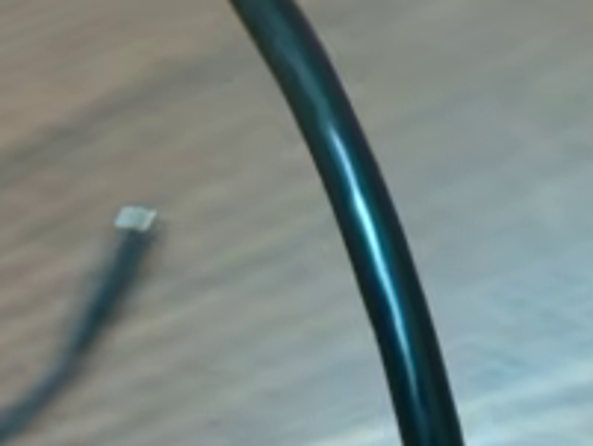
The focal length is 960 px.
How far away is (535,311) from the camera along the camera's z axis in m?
0.239

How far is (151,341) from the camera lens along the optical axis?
269mm

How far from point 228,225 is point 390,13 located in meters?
0.076

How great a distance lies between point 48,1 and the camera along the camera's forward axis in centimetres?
31.2

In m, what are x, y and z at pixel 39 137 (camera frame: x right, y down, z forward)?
(-0.072, -0.025, 0.298)

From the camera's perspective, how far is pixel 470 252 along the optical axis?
249 millimetres

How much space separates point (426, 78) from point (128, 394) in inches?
4.61

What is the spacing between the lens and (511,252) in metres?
0.245

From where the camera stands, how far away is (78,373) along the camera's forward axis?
0.892ft

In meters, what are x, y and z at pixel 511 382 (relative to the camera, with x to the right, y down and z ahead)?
(0.054, 0.040, 0.236)

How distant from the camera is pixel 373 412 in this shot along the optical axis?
24.5 cm

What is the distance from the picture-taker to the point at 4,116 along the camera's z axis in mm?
304

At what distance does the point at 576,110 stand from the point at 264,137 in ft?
0.288

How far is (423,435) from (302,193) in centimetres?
18.5

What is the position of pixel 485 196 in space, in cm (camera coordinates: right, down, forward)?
(5.1, -0.7, 25.2)

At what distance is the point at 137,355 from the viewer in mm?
268
